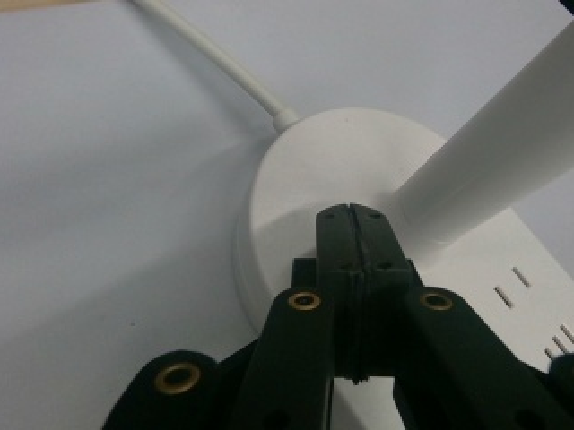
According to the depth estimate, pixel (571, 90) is 6.4 cm from the camera.
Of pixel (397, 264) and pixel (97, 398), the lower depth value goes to pixel (397, 264).
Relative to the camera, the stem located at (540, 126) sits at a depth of 7.0 cm.
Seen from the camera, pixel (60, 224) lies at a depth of 12.4 cm.
